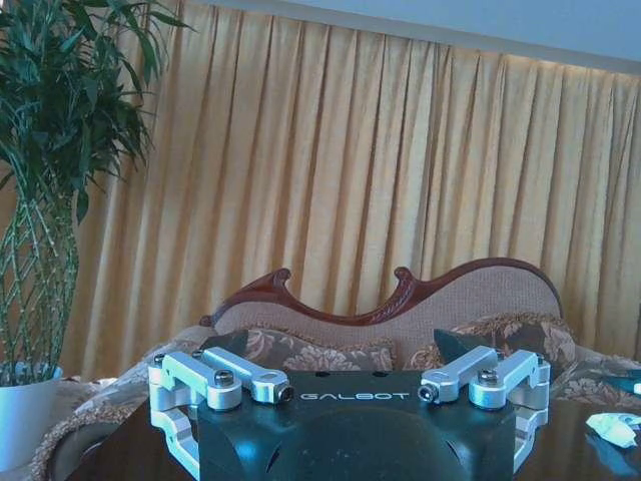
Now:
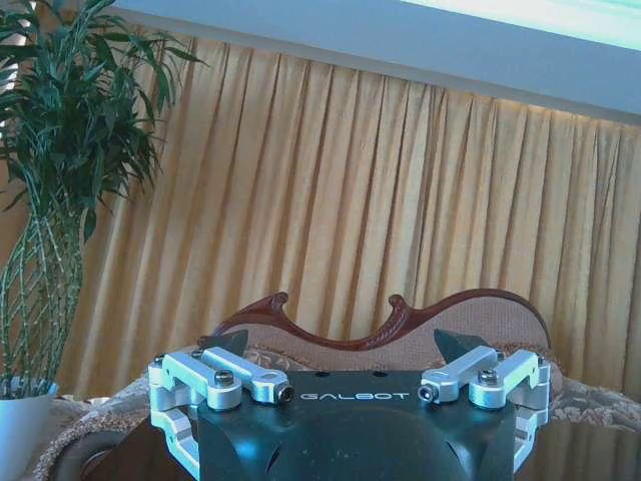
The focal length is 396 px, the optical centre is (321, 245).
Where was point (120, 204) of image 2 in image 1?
[113, 183]
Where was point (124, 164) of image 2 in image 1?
[114, 141]
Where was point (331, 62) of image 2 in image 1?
[328, 22]
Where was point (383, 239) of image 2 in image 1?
[387, 210]
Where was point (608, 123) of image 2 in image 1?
[625, 77]
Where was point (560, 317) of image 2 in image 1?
[572, 283]
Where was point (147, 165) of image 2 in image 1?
[137, 141]
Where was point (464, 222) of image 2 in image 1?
[471, 189]
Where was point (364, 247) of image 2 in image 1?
[367, 218]
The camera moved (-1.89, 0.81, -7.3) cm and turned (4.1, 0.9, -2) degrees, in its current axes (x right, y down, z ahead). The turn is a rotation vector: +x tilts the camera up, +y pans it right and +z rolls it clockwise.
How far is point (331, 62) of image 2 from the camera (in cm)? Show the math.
Same point in image 1: (328, 22)
Lens distortion: small
Without the rotation = (328, 22) rotated by (-4.1, -0.9, 2) degrees = (329, 58)
Parallax in y = 58 - 62 = -4 px, too small to triangulate
Depth by eye ≈ 251.1 cm
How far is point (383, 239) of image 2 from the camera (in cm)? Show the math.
Same point in image 1: (387, 210)
Lens distortion: small
Without the rotation = (387, 210) rotated by (-4.1, -0.9, 2) degrees = (381, 241)
Parallax in x = 381 - 383 = -2 px, too small to triangulate
Depth by eye ≈ 244.3 cm
